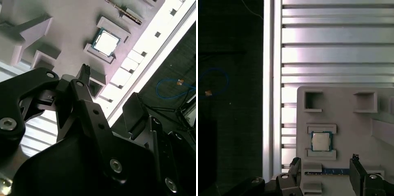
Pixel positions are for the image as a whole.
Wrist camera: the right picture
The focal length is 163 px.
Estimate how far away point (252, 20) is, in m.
1.206
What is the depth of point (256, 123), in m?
1.178
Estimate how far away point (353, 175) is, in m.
0.133
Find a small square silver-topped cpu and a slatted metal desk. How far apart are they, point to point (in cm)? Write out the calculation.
Small square silver-topped cpu: pixel (321, 141), depth ≈ 29.8 cm
Slatted metal desk: pixel (361, 53), depth ≈ 32.3 cm
Gap in the image plane ≈ 18.9 cm
Depth gap = 32.3 - 29.8 = 2.5 cm
Distance = sqrt(gap in the image plane^2 + depth gap^2) = sqrt(18.9^2 + 2.5^2) = 19.1 cm
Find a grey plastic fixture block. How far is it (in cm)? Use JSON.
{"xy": [349, 118], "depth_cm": 31.2}
